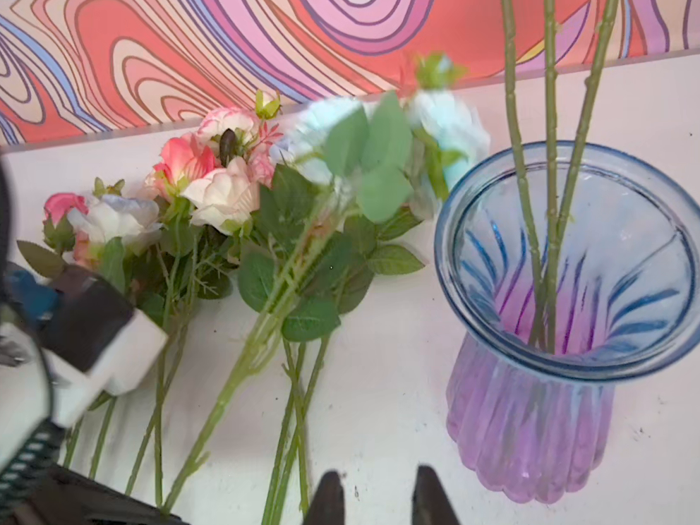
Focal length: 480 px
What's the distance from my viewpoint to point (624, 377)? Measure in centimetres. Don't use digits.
fifteen centimetres

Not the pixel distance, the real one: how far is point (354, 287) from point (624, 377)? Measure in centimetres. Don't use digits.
thirty centimetres

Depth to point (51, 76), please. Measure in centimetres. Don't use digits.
sixty-two centimetres

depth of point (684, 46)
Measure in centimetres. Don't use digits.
fifty-four centimetres

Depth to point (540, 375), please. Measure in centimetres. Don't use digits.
sixteen centimetres

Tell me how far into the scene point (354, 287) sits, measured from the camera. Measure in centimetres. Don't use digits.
forty-three centimetres

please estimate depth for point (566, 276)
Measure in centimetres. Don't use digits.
twenty-two centimetres

